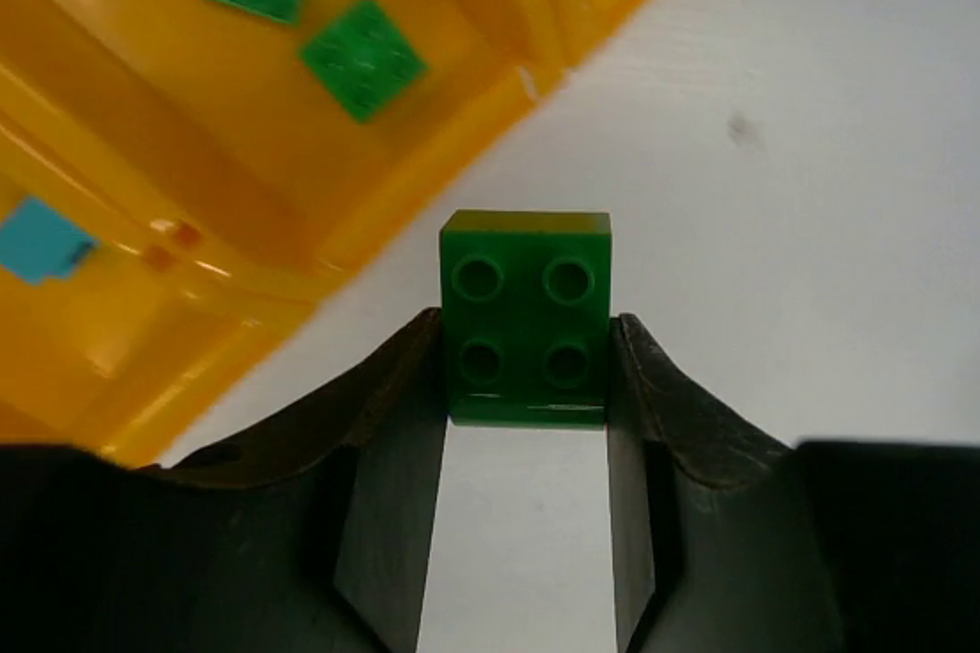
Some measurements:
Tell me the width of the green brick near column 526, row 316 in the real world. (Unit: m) To fit around the green brick near column 526, row 316, the fingers should spread 0.031 m.
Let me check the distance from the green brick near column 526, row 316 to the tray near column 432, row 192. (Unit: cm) The green brick near column 526, row 316 and the tray near column 432, row 192 are 12.1 cm apart.
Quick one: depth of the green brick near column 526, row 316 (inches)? The distance from the camera to the green brick near column 526, row 316 is 5.1 in.
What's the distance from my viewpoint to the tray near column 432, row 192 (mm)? The camera is separated from the tray near column 432, row 192 by 240 mm.
